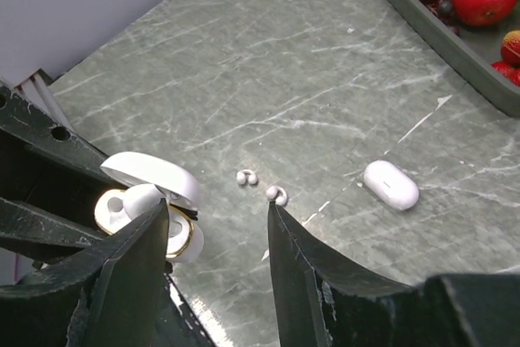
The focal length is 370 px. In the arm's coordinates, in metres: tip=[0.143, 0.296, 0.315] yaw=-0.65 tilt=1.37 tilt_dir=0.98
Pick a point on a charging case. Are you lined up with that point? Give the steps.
Charging case: pixel (130, 168)
Where the gripper would land if lowered straight down: (297, 306)
Error right in the image ≈ -0.040 m
Error up in the image ≈ 0.023 m
Image right, in the arm's axes = (cos(yaw), sin(yaw)) = (cos(-0.65), sin(-0.65)) = (0.796, -0.605)
Image up, in the arm's axes = (-sin(yaw), cos(yaw)) = (0.605, 0.796)
Move = error right * image right + error up * image up = -0.040 * (0.796, -0.605) + 0.023 * (0.605, 0.796) = (-0.018, 0.043) m
Target = tip + move = (0.143, 0.296) + (-0.018, 0.043) = (0.125, 0.339) m
Length of the move = sqrt((-0.018)^2 + 0.043^2) = 0.047 m
Lined up (within 0.02 m)? 0.047 >= 0.02, so no
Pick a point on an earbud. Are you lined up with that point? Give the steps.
Earbud: pixel (274, 193)
Where the gripper would land if lowered straight down: (297, 306)
Error right in the image ≈ -0.017 m
Error up in the image ≈ 0.135 m
Image right, in the arm's axes = (cos(yaw), sin(yaw)) = (cos(-0.65), sin(-0.65)) = (0.796, -0.605)
Image up, in the arm's axes = (-sin(yaw), cos(yaw)) = (0.605, 0.796)
Move = error right * image right + error up * image up = -0.017 * (0.796, -0.605) + 0.135 * (0.605, 0.796) = (0.068, 0.118) m
Target = tip + move = (0.143, 0.296) + (0.068, 0.118) = (0.211, 0.414) m
Length of the move = sqrt(0.068^2 + 0.118^2) = 0.136 m
Lined up (within 0.02 m)? 0.136 >= 0.02, so no
